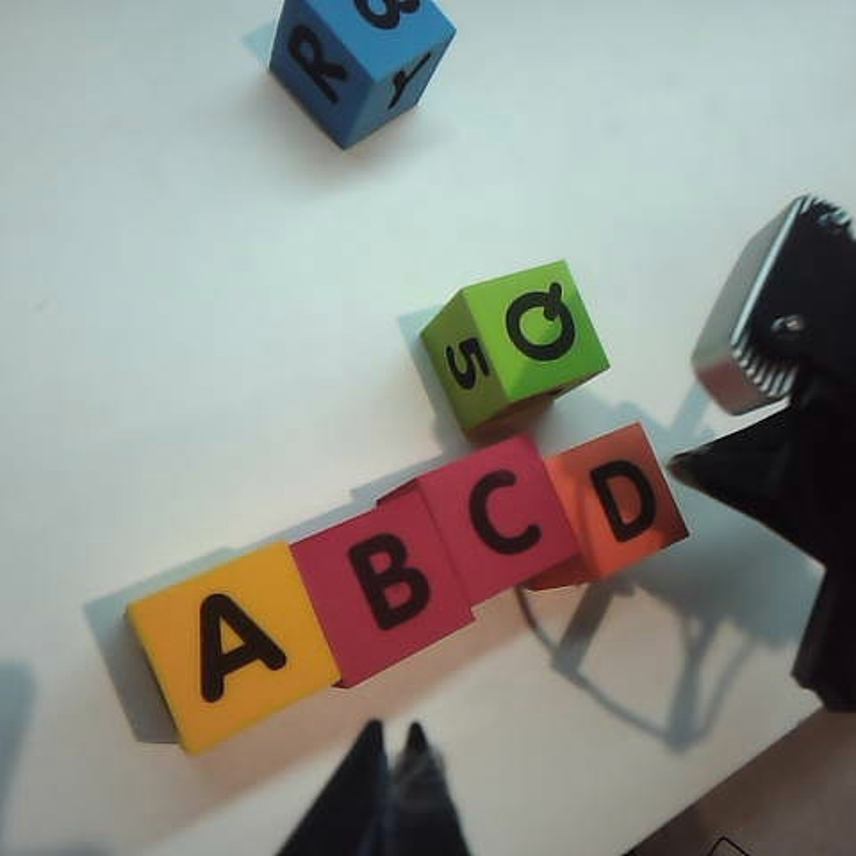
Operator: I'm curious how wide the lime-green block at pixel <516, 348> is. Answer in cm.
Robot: 4.9 centimeters
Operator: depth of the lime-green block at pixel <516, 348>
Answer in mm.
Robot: 318 millimeters
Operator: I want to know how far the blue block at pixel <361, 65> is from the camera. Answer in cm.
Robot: 32.2 centimeters
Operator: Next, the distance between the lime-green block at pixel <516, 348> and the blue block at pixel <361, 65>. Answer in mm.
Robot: 128 millimeters
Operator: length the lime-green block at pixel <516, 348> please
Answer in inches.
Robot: 2.8 inches
